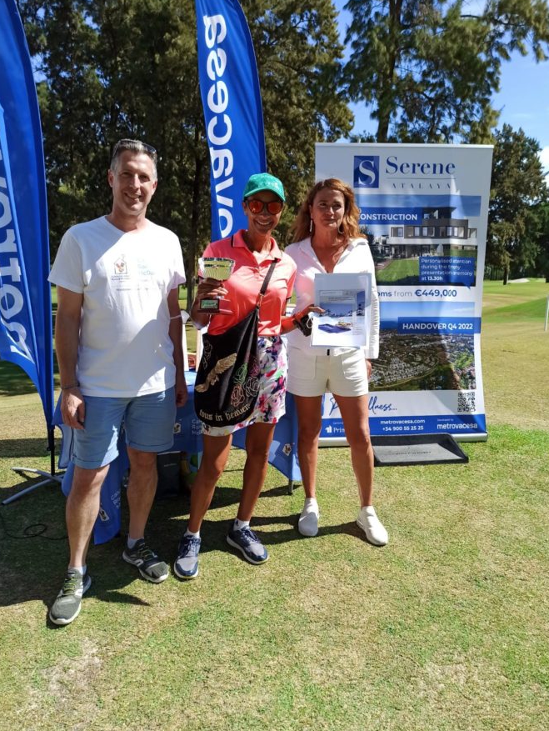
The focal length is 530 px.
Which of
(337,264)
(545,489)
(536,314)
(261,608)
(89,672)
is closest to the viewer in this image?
(89,672)

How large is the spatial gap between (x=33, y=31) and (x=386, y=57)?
31.0 feet

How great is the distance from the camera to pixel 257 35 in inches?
520

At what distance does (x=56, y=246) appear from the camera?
57.3 ft

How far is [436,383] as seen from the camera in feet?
16.0

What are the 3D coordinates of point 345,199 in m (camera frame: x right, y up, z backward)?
(0.39, 0.91, -2.93)

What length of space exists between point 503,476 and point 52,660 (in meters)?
3.31

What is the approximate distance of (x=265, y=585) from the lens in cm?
271

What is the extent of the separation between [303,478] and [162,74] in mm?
12165

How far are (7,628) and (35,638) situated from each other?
0.16 meters

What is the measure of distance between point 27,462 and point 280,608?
268cm

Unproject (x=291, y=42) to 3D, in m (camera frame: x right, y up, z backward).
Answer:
(0.45, 8.19, -13.54)

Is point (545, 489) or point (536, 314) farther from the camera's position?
point (536, 314)

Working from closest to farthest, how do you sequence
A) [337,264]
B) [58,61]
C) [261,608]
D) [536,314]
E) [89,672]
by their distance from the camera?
[89,672] → [261,608] → [337,264] → [58,61] → [536,314]

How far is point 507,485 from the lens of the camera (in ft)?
13.0

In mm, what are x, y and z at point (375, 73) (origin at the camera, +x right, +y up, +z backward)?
(2112, 6108, -11166)

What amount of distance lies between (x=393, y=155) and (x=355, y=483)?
269cm

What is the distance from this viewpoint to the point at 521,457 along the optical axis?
14.7 feet

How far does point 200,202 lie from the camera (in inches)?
613

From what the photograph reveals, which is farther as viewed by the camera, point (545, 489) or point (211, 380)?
point (545, 489)

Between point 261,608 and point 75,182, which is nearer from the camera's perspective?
point 261,608

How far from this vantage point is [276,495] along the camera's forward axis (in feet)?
12.6

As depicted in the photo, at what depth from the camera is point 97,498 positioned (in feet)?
8.27
